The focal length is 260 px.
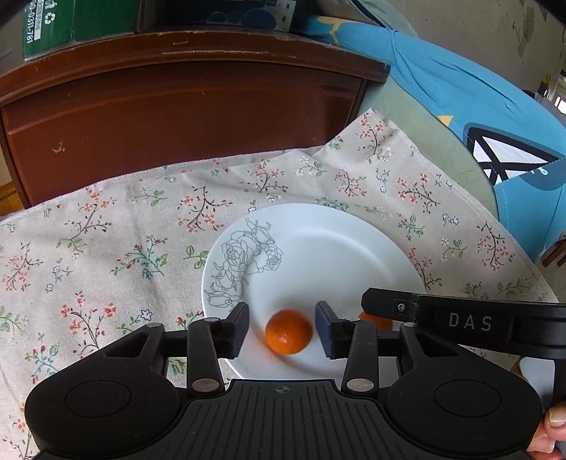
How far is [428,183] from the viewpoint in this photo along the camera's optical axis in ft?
0.902

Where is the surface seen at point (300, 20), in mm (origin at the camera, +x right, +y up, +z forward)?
(34, 453, 394)

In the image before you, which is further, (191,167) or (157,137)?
(191,167)

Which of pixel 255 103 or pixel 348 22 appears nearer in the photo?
pixel 255 103

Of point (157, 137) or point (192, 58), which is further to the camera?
point (157, 137)

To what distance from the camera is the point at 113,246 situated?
0.670 feet

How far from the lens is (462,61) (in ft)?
0.649

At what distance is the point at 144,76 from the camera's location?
0.180 m

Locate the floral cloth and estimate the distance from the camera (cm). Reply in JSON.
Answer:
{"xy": [106, 248], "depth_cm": 20.0}

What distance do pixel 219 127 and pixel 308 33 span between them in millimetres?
312

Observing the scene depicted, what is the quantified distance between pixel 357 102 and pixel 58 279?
1.379 ft

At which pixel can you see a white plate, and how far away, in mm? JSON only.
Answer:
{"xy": [336, 248], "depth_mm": 259}

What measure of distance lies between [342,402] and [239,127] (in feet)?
0.967

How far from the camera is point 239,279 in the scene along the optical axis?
0.206 metres

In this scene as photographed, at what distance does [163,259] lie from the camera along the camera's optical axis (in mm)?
211

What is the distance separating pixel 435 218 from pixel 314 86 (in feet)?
0.726

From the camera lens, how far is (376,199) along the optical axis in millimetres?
337

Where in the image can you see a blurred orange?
[288, 332]

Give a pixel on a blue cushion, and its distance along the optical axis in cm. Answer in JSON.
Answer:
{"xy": [478, 117], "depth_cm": 20.6}

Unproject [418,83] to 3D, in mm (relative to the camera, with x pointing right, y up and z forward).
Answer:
(170, 202, 255)

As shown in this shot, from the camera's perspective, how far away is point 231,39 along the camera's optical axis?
182 millimetres

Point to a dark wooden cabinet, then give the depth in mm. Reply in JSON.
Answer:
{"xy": [177, 106], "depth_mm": 224}
